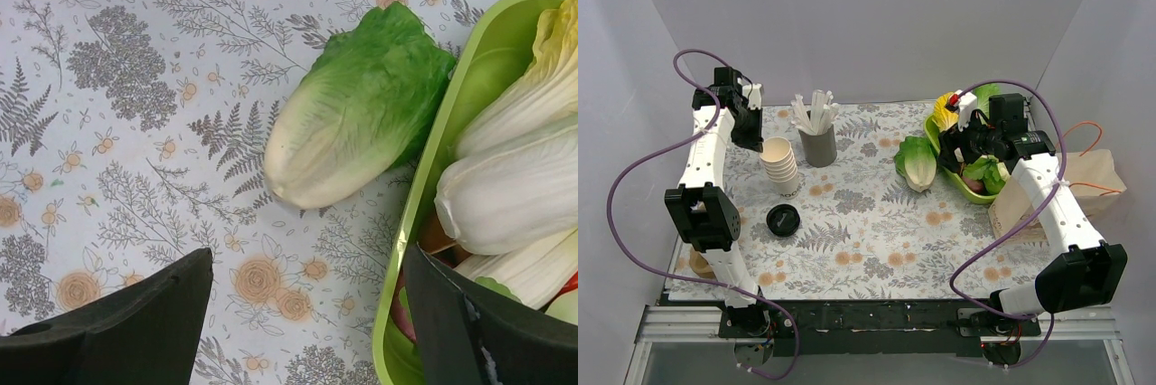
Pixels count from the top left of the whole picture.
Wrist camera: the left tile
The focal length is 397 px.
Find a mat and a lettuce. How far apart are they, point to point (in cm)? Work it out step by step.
Mat: at (307, 263), depth ~ 37.5 cm
Lettuce: at (352, 112), depth ~ 28.5 cm
Gap in the image plane ~ 12.6 cm
Depth gap = 37.5 - 28.5 = 9.0 cm
Straight-line distance = sqrt(gap in the image plane**2 + depth gap**2) = sqrt(12.6**2 + 9.0**2) = 15.5 cm
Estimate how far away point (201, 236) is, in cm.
37.6
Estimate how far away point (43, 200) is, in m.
0.377
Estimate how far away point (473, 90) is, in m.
0.378
